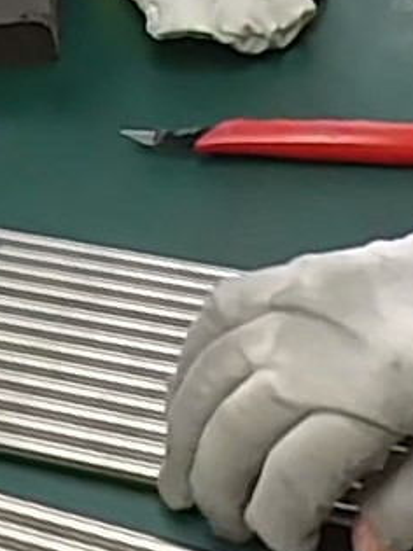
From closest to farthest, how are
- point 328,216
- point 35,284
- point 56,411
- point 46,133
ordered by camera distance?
1. point 56,411
2. point 35,284
3. point 328,216
4. point 46,133

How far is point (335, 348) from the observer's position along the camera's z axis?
0.287m

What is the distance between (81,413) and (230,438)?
0.267 ft

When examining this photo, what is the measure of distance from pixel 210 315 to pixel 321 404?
58 millimetres

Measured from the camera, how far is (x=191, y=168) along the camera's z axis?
44.7 cm

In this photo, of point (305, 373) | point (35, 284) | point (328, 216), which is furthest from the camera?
point (328, 216)

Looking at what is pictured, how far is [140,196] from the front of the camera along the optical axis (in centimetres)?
45.1

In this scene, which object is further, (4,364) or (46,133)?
(46,133)

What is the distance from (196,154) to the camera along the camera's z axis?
1.464 ft

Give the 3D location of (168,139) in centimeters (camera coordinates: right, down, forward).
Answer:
(-1.7, -6.1, 45.4)

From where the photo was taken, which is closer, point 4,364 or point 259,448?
point 259,448

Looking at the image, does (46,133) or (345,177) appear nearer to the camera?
(345,177)

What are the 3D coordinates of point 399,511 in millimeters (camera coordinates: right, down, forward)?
(55, 66, 292)

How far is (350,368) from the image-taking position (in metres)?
0.283

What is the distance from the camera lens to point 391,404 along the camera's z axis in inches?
10.91

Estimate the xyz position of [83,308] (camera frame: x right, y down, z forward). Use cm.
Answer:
(-4.5, 1.2, 38.9)

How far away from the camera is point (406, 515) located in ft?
0.956

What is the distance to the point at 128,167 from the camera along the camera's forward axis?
454mm

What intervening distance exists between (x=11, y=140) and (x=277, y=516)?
0.268 m

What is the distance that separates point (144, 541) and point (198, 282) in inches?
4.18

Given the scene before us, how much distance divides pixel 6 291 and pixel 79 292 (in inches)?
1.14

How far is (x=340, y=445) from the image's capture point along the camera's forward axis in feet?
0.908

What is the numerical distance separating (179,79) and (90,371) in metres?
0.176
